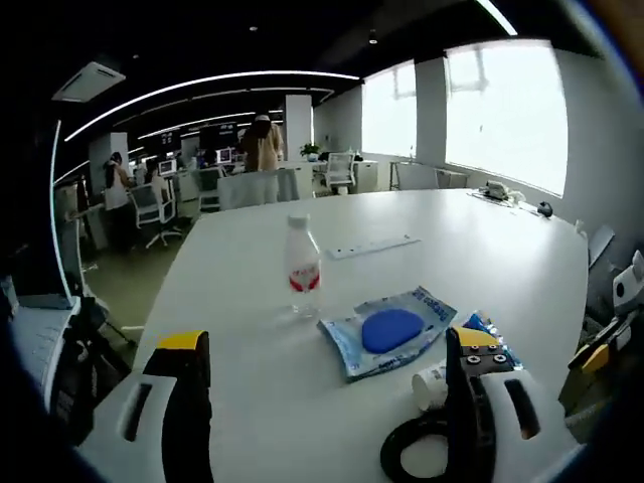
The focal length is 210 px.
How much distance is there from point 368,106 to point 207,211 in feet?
12.57

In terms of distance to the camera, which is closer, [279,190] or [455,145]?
[279,190]

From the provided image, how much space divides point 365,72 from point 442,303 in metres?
4.96

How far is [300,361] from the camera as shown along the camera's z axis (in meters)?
0.27

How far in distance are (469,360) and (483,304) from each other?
0.39 m

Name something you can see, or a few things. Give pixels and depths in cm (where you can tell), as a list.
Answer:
- blue packet (387, 330): 29.9 cm
- black cable coil (411, 461)
- white power strip (372, 246): 58.7 cm
- white table (483, 242): 59.3 cm
- small clear bottle (303, 270)
- tipped paper cup (431, 387): 16.6 cm

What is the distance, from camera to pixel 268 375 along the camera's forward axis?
23.9 centimetres

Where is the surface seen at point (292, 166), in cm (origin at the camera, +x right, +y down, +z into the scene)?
(-56.0, -113.8, 315.9)

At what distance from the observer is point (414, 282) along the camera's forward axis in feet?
1.41

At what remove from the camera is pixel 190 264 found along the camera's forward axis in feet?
1.64

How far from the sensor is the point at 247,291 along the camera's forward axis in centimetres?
41.0

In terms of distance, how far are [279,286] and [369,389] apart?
27.7 centimetres

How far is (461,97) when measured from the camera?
1941 millimetres

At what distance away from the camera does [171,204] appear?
2354mm

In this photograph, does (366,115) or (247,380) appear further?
(366,115)

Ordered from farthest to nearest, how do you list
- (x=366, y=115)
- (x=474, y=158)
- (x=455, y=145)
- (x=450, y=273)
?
(x=366, y=115) > (x=455, y=145) > (x=474, y=158) > (x=450, y=273)

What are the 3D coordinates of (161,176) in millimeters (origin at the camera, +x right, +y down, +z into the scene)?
(-2434, -918, 2301)

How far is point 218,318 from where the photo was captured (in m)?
0.33
